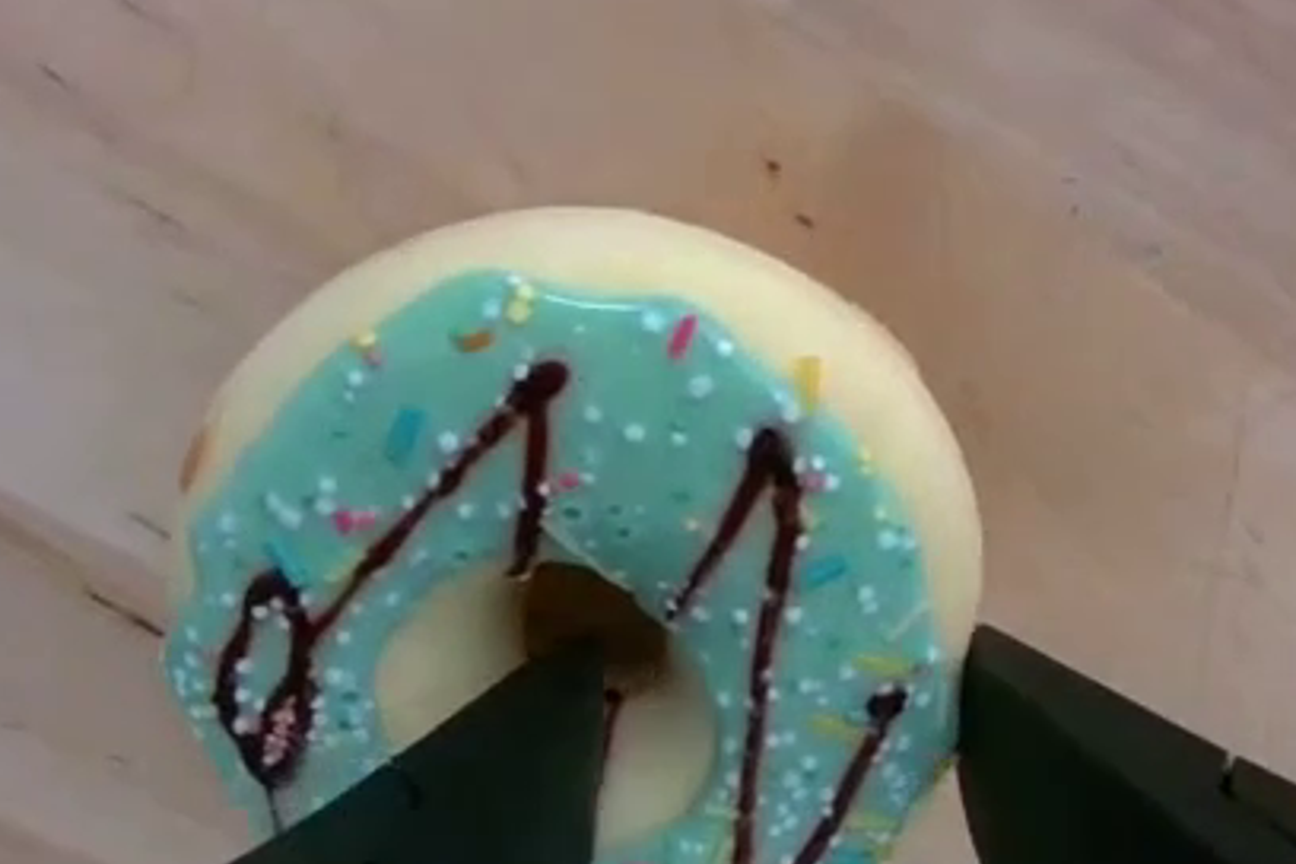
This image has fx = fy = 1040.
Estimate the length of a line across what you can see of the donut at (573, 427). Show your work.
Actual size ≈ 7.5 cm
Edge pixels: (212, 405), (953, 740)
Size in pixels = √((953 - 212)² + (740 - 405)²) = 813 px
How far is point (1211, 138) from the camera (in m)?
0.106
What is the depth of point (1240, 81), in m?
0.104
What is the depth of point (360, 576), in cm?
9.2
